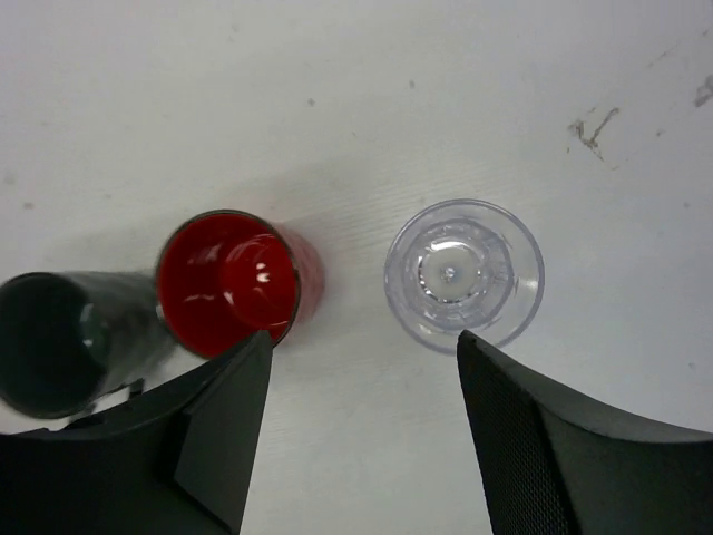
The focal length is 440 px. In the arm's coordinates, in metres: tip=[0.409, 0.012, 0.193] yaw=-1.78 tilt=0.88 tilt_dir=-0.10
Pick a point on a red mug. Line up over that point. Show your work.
Red mug: at (238, 275)
Where the gripper would land: (396, 298)
Offset right in the picture: about -0.115 m
Offset up in the picture: about 0.017 m
Picture right, in the arm's axes = (cos(yaw), sin(yaw)) = (cos(-1.78), sin(-1.78)) = (-0.208, -0.978)
Picture up, in the arm's axes = (-sin(yaw), cos(yaw)) = (0.978, -0.208)
Move = offset right * picture right + offset up * picture up = -0.115 * (-0.208, -0.978) + 0.017 * (0.978, -0.208) = (0.041, 0.109) m
Target = tip + move = (0.409, 0.012) + (0.041, 0.109) = (0.450, 0.121) m
Distance to move = sqrt(0.041^2 + 0.109^2) = 0.116 m
Lined up to begin with (within 0.02 m)? 0.116 >= 0.02, so no
